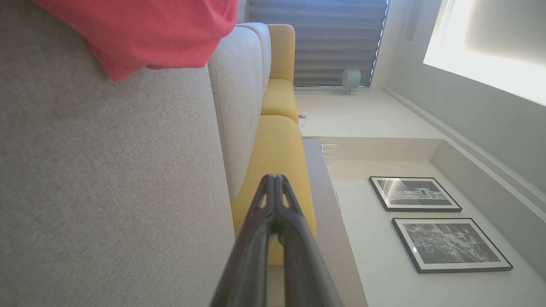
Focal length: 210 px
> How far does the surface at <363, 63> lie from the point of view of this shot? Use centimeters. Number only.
349.3
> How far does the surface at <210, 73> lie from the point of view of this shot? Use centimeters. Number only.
54.0
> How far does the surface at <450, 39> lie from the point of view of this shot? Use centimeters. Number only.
234.5
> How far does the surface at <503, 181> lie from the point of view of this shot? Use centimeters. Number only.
150.6
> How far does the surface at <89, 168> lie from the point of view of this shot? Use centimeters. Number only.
13.5
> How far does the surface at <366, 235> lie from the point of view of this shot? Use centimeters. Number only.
144.2
